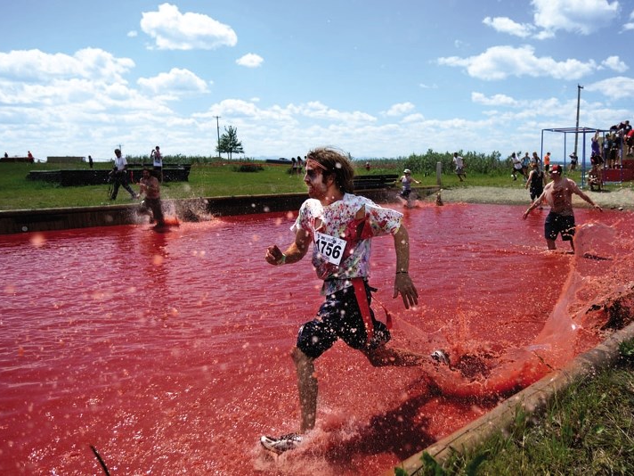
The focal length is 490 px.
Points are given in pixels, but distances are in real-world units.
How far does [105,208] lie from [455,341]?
39.5 ft

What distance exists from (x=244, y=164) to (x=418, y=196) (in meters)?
23.8

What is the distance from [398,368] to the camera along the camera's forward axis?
4473 millimetres

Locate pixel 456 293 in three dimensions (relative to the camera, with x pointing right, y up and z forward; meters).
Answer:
(1.98, -0.79, 6.87)

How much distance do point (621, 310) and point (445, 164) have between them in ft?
125

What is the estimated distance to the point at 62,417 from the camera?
3.82 m

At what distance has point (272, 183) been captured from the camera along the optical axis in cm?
2719

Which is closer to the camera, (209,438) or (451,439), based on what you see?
(451,439)

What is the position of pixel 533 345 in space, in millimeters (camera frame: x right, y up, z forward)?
(1981, -980, 4405)

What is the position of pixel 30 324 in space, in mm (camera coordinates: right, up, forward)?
(-3466, -1051, 5941)

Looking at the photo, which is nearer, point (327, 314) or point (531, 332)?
point (327, 314)

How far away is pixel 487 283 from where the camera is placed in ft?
24.3

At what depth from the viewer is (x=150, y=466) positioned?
3159mm

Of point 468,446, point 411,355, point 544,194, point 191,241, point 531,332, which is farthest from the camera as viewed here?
point 191,241

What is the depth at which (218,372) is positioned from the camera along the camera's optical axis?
451cm

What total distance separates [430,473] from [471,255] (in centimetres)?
784

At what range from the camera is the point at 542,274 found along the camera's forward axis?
25.9 ft

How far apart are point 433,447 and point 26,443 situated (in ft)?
9.44

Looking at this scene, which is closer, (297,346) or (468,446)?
(468,446)

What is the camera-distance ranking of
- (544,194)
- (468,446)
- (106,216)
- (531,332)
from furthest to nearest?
1. (106,216)
2. (544,194)
3. (531,332)
4. (468,446)

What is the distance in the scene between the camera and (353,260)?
3.23m

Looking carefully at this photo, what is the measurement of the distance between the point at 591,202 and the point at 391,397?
6445mm

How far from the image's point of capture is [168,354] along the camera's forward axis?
496cm
